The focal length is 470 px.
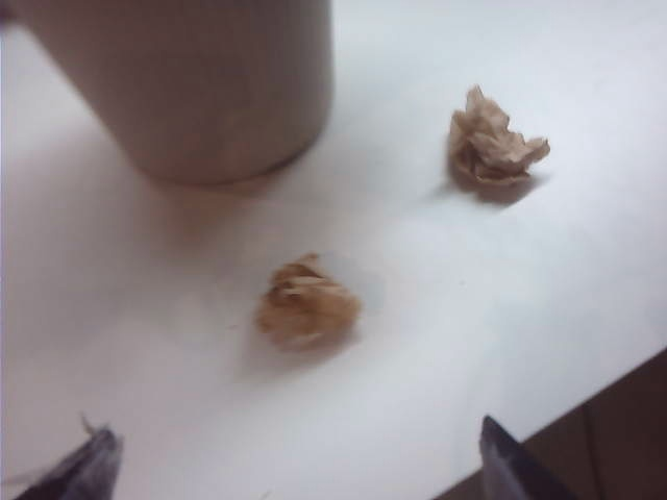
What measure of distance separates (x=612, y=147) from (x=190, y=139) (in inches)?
12.07

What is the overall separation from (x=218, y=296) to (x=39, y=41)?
183 mm

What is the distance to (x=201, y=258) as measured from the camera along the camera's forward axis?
33.4 centimetres

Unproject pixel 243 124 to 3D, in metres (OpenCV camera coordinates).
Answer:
(-0.066, -0.085, 0.317)

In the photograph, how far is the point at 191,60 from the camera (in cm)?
26.3

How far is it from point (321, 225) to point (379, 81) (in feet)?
0.516

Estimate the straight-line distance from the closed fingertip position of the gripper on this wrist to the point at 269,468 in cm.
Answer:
18.6

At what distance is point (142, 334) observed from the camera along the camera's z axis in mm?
307

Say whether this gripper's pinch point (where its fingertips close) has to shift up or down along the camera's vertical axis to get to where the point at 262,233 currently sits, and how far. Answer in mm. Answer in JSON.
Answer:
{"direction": "up", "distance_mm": 51}

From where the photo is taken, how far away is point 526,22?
0.441m

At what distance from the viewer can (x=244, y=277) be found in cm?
32.3

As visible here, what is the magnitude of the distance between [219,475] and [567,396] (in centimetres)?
19.8

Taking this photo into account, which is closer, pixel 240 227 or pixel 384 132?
pixel 240 227

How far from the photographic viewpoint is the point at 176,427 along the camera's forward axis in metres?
0.275

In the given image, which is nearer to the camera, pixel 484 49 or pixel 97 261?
pixel 97 261

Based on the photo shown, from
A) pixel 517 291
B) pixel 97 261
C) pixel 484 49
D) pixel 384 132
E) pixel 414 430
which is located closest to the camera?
pixel 414 430

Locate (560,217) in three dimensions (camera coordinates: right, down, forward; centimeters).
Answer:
(15.0, -2.4, 32.8)

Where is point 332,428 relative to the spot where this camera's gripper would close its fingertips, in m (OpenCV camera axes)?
(0.004, 0.062, 0.173)

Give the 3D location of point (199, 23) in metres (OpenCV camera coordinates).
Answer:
(-0.074, -0.118, 0.245)

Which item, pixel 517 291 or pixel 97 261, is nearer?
pixel 517 291

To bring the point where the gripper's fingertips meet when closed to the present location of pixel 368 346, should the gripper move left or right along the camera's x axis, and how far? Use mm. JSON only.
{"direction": "right", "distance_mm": 25}

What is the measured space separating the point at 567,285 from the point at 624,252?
47 mm

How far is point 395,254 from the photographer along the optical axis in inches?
12.73

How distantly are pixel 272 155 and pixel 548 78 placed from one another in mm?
242

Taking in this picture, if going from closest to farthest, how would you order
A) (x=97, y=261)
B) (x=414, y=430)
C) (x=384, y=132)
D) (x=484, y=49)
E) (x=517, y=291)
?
1. (x=414, y=430)
2. (x=517, y=291)
3. (x=97, y=261)
4. (x=384, y=132)
5. (x=484, y=49)

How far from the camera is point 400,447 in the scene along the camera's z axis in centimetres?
26.0

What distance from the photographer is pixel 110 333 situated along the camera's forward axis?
1.016 ft
